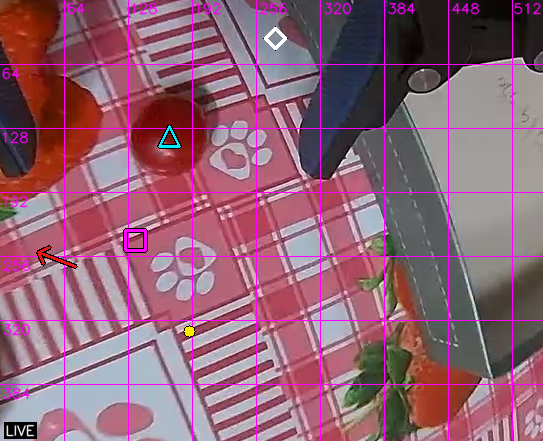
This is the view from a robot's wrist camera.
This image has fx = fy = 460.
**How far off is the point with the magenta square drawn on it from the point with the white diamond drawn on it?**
8.4cm or so.

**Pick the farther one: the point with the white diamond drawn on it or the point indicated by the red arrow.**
The point with the white diamond drawn on it sits farther back.

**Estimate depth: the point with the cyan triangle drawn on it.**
Roughly 12.2cm from the viewpoint.

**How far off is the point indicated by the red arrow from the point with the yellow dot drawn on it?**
They're about 5.1cm apart.

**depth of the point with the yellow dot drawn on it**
It's about 13.4cm away.

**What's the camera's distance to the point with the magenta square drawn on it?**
Somewhere near 13.2cm.

